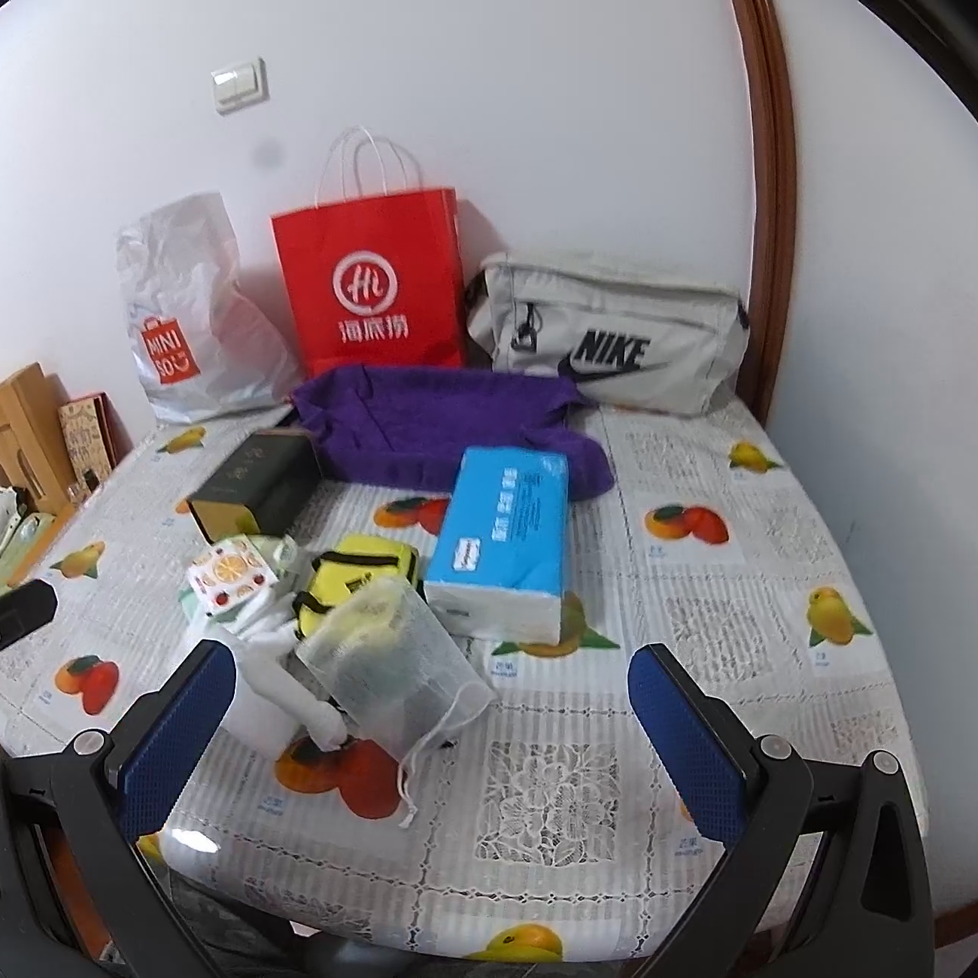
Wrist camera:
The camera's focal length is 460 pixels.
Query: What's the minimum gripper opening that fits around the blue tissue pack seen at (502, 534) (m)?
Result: Approx. 0.087 m
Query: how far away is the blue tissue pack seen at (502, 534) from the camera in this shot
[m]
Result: Approx. 0.307 m
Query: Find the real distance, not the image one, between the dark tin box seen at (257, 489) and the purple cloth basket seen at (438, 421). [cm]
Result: Approx. 24.8 cm
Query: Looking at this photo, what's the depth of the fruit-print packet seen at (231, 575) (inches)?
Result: Approx. 13.0 in
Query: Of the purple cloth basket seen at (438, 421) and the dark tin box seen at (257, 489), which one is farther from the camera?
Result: The purple cloth basket
